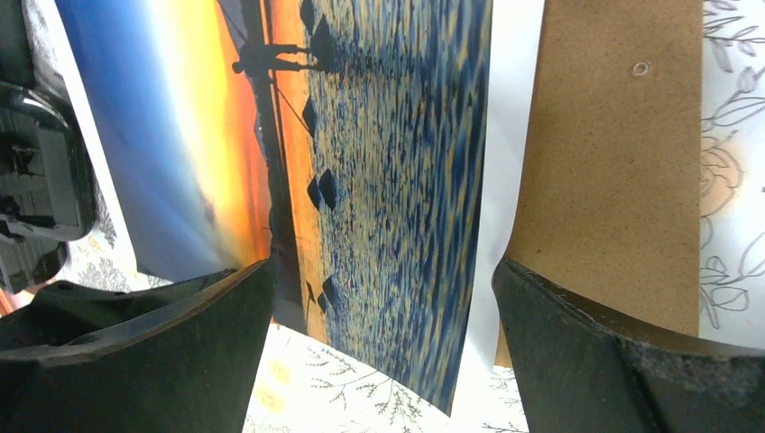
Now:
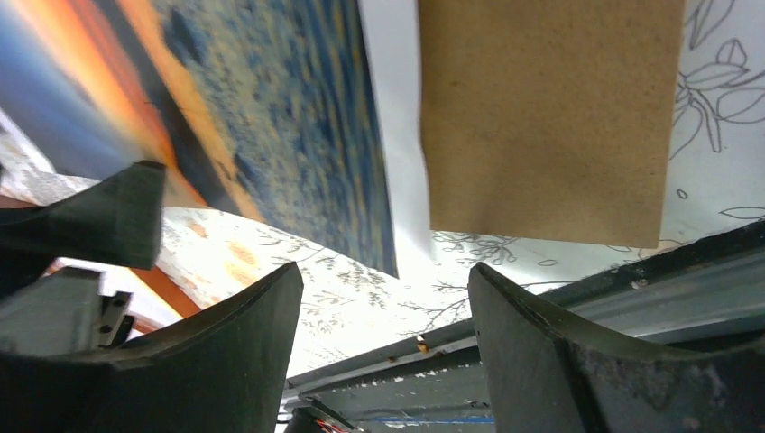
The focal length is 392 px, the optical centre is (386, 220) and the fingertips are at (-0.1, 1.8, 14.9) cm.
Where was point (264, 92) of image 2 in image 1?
[379, 235]
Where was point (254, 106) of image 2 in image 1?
[366, 244]
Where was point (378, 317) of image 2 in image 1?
out of view
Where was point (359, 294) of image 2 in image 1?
[391, 428]
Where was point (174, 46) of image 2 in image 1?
[315, 194]
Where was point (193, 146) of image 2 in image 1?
[290, 267]
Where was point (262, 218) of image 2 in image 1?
[328, 339]
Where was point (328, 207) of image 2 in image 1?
[403, 334]
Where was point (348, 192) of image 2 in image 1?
[428, 321]
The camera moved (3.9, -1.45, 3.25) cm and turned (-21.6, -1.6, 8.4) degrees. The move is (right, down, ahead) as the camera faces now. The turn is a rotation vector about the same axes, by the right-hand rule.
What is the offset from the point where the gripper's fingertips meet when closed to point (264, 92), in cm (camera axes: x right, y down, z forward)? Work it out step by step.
Match in image 1: (379, 235)
Lens distortion: small
With the camera's turn undone = (379, 235) rotated by (21.6, 1.6, -8.4) degrees = (381, 83)
Disparity in x = 381 - 264 = 117 px
Pixels from centre = 381 - 386 = -5 px
Depth = (focal length * move right - pixels from centre * move ahead) / disparity = (392 * 3.9 - (-5) * 3.25) / 117 = (1528.8 - (-16.25)) / 117 = 1545.05 / 117 = 13.2 cm
Right of the camera = (x - centre x) * depth / focal length = (264 - 386) * 13.2 / 392 = -4.1 cm
Down from the camera = (y - centre y) * depth / focal length = (92 - 220) * 13.2 / 392 = -4.3 cm
Offset = (right, down, depth) - fingertips = (-4.1, -4.3, 13.2) - (-0.1, 1.8, 14.9) = (-4.0, -6.1, -1.7) cm
Would the fingertips close on that exact spot? no
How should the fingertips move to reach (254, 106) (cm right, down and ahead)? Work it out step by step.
Match in image 1: (366, 244)
Lens distortion: small
With the camera's turn undone = (366, 244) rotated by (21.6, 1.6, -8.4) degrees = (369, 95)
Disparity in x = 369 - 254 = 115 px
Pixels from centre = 369 - 386 = -17 px
Depth = (focal length * move right - pixels from centre * move ahead) / disparity = (392 * 3.9 - (-17) * 3.25) / 115 = (1528.8 - (-55.25)) / 115 = 1584.05 / 115 = 13.8 cm
Right of the camera = (x - centre x) * depth / focal length = (254 - 386) * 13.8 / 392 = -4.6 cm
Down from the camera = (y - centre y) * depth / focal length = (106 - 220) * 13.8 / 392 = -4.0 cm
Offset = (right, down, depth) - fingertips = (-4.6, -4.0, 13.8) - (-0.1, 1.8, 14.9) = (-4.5, -5.8, -1.1) cm
Would the fingertips close on that exact spot? no
